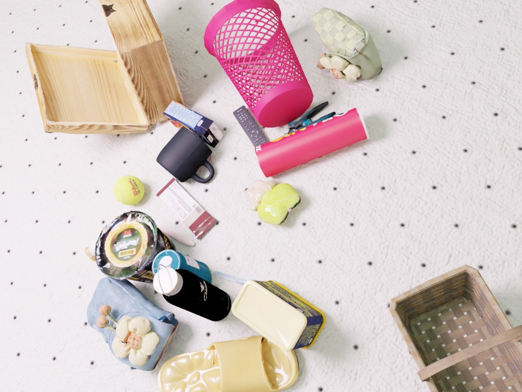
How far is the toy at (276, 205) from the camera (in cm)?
99.4
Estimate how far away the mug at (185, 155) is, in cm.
107.3
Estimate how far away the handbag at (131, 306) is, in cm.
94.1
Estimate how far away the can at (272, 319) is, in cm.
86.1
